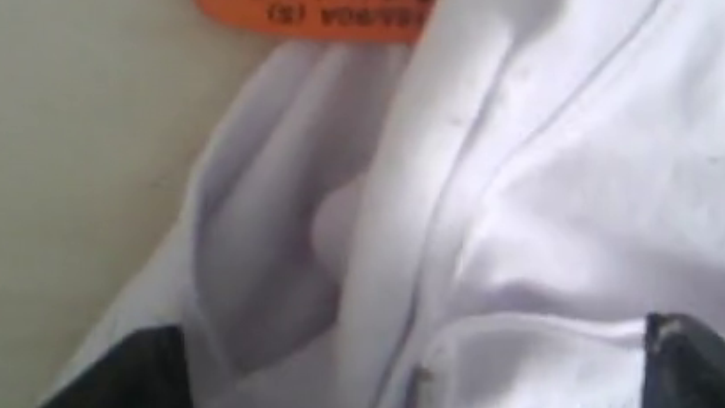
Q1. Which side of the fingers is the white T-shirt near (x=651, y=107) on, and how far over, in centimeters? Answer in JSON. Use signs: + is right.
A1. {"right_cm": 4}

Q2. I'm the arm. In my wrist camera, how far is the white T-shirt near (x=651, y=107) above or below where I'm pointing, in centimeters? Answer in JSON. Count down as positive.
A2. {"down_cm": -3}

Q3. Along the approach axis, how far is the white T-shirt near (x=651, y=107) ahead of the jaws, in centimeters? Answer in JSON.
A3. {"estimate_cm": 3}

